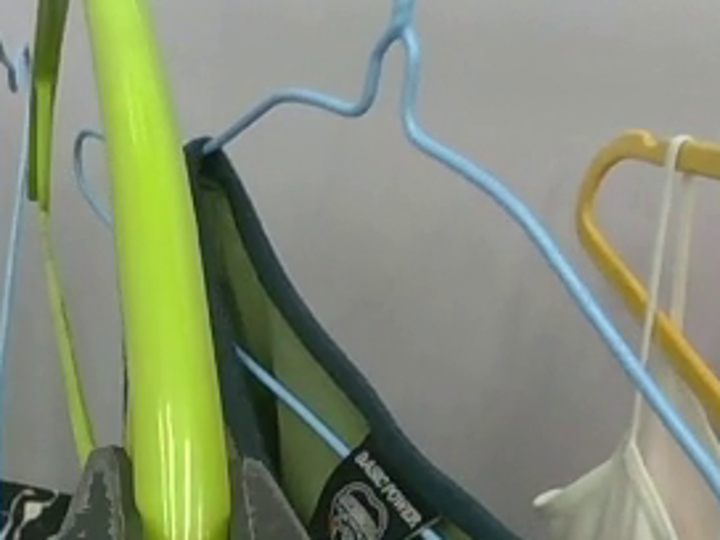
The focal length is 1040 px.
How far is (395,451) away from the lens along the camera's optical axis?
333 mm

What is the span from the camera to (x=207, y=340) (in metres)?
0.125

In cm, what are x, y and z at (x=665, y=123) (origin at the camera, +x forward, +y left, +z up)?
(58.5, -15.9, 7.6)

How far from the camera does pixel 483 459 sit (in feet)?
2.339

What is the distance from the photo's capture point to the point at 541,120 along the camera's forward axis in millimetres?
589

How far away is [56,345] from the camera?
697mm

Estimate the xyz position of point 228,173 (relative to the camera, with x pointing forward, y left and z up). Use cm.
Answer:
(37.0, 4.7, 3.4)

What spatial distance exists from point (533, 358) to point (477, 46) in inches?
8.02

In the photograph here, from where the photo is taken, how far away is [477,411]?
69.2cm

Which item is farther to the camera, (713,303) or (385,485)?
(713,303)

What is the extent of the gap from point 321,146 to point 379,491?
0.307m

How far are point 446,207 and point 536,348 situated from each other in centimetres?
11.2

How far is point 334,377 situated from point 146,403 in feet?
0.795

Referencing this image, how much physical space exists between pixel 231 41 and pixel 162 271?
1.550 ft

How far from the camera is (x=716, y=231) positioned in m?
0.615

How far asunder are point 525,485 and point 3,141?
1.354 feet

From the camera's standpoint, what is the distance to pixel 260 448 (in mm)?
386

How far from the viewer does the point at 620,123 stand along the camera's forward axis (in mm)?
586

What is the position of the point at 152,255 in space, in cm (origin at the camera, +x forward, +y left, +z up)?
(12.8, 2.6, 0.2)
